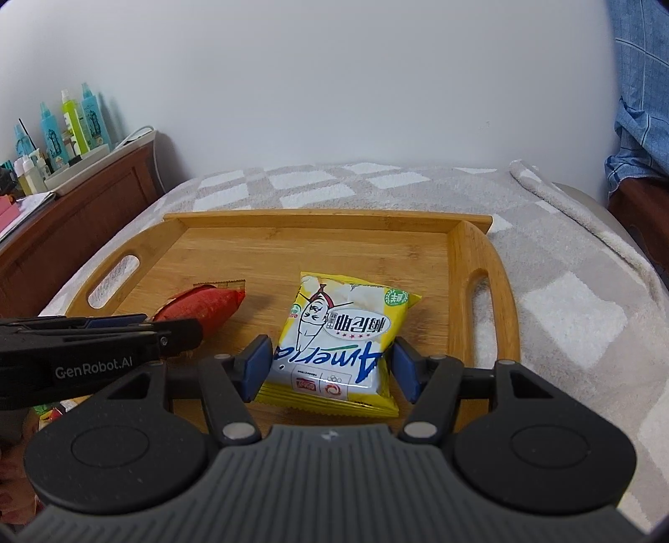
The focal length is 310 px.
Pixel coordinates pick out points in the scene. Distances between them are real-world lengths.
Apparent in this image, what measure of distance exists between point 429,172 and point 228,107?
0.41m

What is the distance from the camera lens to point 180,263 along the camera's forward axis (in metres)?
0.30

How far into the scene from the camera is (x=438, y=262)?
24.8 centimetres

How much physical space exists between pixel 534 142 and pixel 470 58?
0.607 feet

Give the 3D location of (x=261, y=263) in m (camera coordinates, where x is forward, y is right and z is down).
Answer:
(0.281, -0.063, -0.002)

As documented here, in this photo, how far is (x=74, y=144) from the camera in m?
0.51

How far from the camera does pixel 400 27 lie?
1.272 feet

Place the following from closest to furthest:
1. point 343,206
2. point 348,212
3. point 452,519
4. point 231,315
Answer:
point 452,519, point 231,315, point 348,212, point 343,206

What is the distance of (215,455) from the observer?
5.1cm

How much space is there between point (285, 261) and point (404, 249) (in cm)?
10.5

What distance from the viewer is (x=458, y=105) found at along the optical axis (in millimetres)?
446

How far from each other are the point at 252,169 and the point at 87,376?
1.849 feet

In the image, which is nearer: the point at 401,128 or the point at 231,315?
the point at 231,315

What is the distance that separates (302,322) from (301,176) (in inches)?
15.24

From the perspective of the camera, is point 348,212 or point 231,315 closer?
point 231,315

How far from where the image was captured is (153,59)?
501 millimetres

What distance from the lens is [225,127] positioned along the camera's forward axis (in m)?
0.58

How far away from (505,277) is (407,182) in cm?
27.7

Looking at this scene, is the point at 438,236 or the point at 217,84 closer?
the point at 438,236

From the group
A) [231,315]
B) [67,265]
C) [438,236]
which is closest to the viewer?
[231,315]

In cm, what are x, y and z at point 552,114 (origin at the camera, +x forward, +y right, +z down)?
(39.3, 38.5, -26.4)

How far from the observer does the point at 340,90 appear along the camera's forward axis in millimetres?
486

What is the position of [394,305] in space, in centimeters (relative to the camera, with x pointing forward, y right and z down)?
(14.7, 3.1, 1.9)
